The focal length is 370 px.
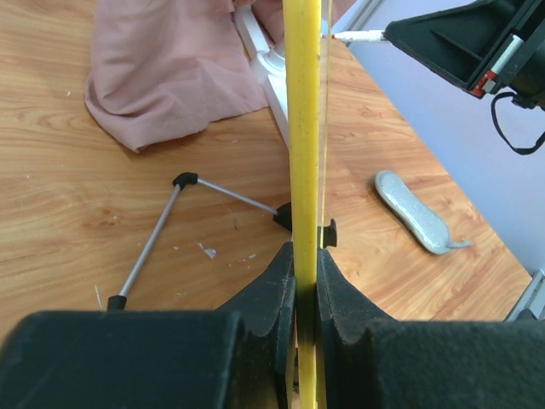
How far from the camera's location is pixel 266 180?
1.375 ft

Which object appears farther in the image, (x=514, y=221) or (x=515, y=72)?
(x=514, y=221)

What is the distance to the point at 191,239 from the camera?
1.045 ft

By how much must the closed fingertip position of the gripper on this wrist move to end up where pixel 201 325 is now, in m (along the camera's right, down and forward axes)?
(-0.020, -0.009, -0.115)

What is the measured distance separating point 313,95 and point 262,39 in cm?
57.1

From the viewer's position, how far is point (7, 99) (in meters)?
0.310

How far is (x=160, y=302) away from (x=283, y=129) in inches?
11.48

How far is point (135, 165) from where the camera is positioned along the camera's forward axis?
0.337 meters

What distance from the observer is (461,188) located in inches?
31.31

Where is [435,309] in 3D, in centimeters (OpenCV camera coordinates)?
(20.3, 13.1, 43.9)

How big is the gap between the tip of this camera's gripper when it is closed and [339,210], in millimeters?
319

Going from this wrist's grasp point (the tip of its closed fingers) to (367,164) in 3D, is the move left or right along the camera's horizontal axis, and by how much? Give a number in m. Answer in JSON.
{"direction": "right", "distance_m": 0.138}

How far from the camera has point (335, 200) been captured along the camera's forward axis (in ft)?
1.531

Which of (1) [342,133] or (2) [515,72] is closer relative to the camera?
(2) [515,72]

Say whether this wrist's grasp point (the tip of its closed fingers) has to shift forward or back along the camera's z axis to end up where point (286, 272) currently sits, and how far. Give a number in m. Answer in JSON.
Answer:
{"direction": "back", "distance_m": 0.039}

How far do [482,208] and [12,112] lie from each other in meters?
0.814

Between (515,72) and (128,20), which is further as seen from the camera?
(128,20)

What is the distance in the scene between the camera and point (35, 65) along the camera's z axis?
1.136 ft

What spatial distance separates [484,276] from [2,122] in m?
0.632

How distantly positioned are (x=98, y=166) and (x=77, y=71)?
11.8 centimetres

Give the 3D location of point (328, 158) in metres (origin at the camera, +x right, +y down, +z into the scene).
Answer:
(0.080, -0.065, 0.521)

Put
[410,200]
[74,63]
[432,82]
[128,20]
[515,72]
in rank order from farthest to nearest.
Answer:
[432,82] > [410,200] > [74,63] > [128,20] > [515,72]

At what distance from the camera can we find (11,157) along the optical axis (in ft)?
0.928

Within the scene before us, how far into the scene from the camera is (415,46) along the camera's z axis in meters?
0.289

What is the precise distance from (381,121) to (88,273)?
61.7cm

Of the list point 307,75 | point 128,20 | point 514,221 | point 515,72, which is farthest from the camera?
point 514,221

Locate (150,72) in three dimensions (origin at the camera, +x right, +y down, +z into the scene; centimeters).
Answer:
(-12.0, -13.1, 37.6)
